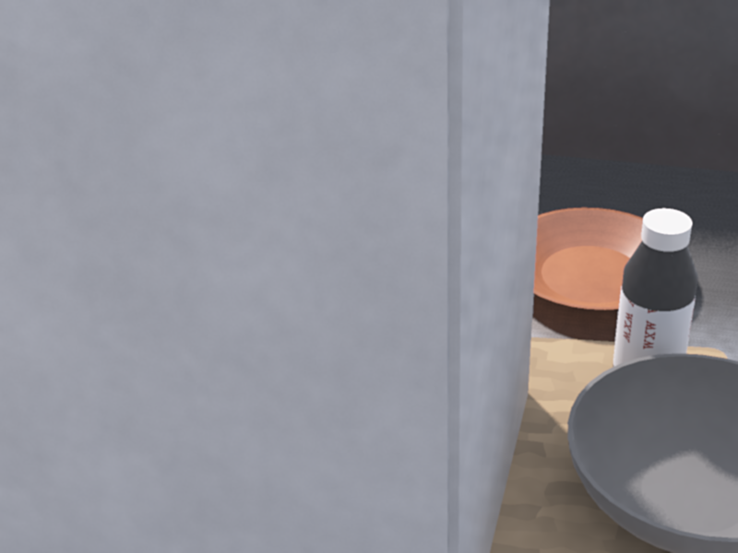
**Question:** From this vantage point, how far off is the bottle at x=657, y=289?
**Answer:** Around 0.718 m.

**Question:** Next, the distance between the bottle at x=657, y=289 and pixel x=175, y=369.
**Answer:** approx 0.344 m

**Question:** Of pixel x=641, y=417 and pixel x=722, y=308, which has the smaller depth?
**Answer:** It looks like pixel x=641, y=417 is nearer.

**Question:** So how far away from us is pixel x=599, y=323 in this picture?
**Answer:** Its depth is about 0.847 m.

